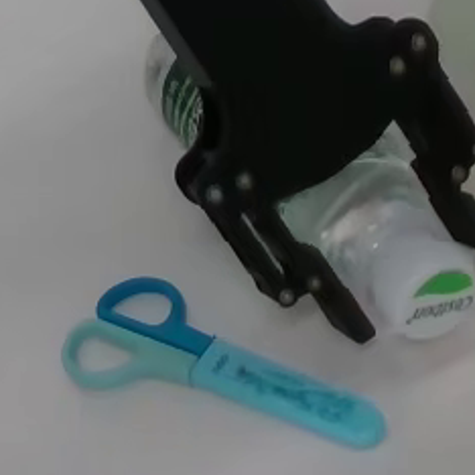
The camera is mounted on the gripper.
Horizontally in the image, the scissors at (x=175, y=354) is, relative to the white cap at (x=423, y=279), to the left.
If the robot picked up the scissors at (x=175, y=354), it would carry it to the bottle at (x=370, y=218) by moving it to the right in the frame.
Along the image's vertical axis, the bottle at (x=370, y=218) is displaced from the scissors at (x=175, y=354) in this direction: up.
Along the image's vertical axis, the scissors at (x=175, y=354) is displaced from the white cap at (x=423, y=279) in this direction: down.
